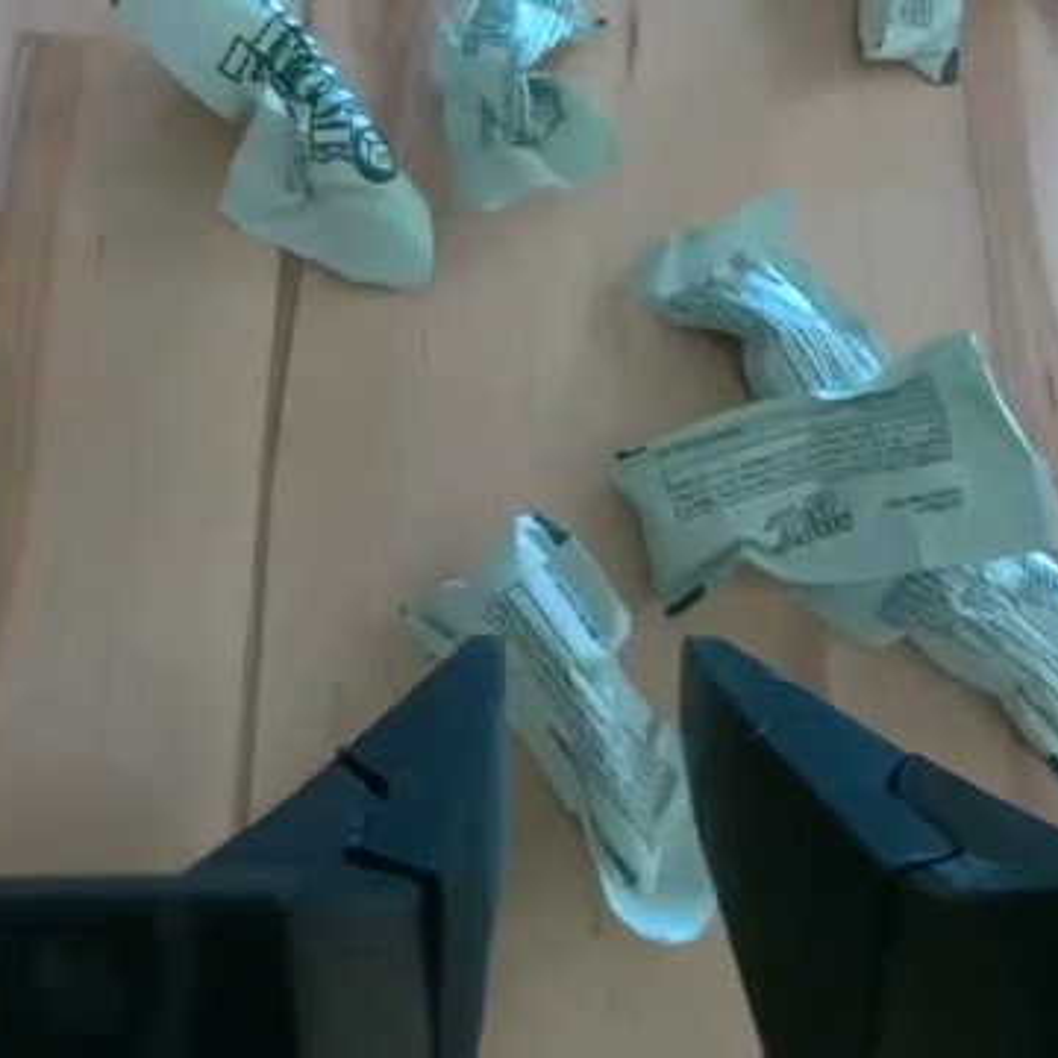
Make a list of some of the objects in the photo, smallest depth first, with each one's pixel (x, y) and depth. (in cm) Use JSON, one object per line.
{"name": "white paper packet", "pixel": [559, 618], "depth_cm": 12.8}
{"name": "white paper packet", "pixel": [312, 174], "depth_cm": 13.8}
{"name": "white paper packet", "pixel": [512, 130], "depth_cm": 14.4}
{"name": "white paper packet", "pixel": [739, 274], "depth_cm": 14.8}

